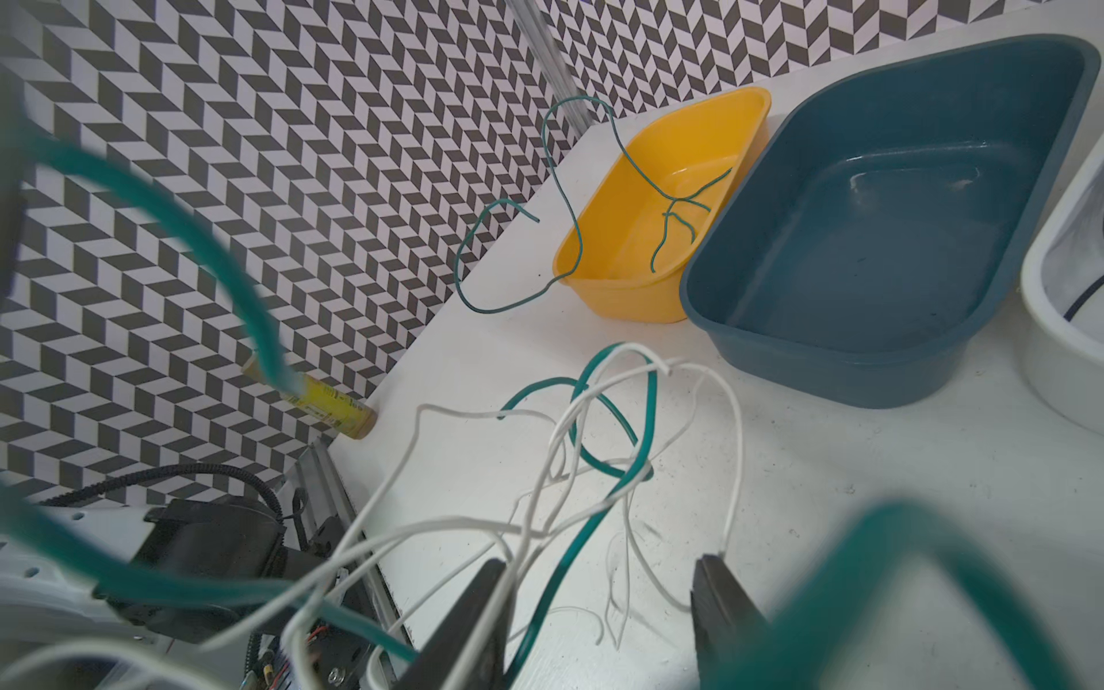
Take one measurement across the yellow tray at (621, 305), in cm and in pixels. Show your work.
Physical size ≈ 27.2 cm
Edge pixels: (607, 317), (702, 102)
Size in the image = sqrt((702 - 607)^2 + (317 - 102)^2) = 235 px
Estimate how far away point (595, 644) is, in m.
0.248
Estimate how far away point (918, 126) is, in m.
0.295
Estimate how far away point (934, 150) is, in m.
0.292
